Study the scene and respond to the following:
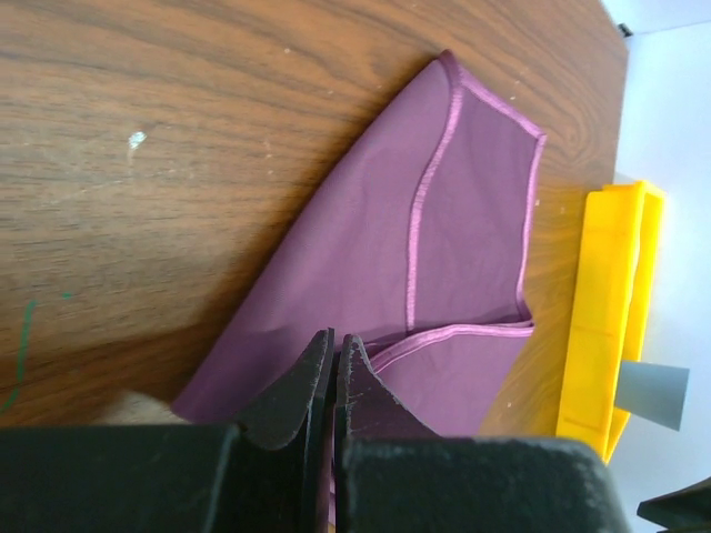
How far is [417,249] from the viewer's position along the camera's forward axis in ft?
0.816

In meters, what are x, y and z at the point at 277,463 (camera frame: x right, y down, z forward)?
(-0.009, 0.020, 0.044)

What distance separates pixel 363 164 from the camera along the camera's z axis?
0.621 ft

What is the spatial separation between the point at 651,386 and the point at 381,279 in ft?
1.853

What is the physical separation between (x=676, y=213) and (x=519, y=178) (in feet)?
1.563

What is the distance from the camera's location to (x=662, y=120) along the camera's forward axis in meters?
0.668

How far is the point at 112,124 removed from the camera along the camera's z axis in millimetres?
120

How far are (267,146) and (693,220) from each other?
73.8 centimetres

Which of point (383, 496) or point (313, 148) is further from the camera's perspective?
point (313, 148)

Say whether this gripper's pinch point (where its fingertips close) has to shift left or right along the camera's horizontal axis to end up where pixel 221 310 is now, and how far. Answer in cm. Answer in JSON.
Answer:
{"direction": "left", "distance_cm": 4.3}

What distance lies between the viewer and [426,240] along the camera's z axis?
0.841 feet

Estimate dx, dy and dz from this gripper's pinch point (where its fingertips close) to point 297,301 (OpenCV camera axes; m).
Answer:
(-0.017, -0.012, 0.019)

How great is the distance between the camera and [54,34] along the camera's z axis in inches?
4.23

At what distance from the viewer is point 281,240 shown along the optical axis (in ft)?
0.568

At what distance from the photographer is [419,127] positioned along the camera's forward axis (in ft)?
0.714

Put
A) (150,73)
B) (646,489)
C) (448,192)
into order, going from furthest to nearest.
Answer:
(646,489), (448,192), (150,73)

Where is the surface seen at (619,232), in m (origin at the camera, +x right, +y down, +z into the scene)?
(0.306, -0.045, 0.512)

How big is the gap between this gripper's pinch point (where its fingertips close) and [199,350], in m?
0.049

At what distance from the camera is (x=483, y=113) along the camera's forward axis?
0.292 metres

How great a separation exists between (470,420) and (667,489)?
0.634 metres

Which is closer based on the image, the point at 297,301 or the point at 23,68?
the point at 23,68

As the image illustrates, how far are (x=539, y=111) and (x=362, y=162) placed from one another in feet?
0.847

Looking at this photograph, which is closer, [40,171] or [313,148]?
[40,171]

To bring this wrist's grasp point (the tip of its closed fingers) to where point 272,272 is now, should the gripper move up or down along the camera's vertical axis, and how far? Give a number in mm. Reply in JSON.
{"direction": "up", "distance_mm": 23}

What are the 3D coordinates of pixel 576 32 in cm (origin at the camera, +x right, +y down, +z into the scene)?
(21.3, -23.7, 42.7)

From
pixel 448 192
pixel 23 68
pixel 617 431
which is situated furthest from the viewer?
pixel 617 431

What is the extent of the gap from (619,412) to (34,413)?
795 mm
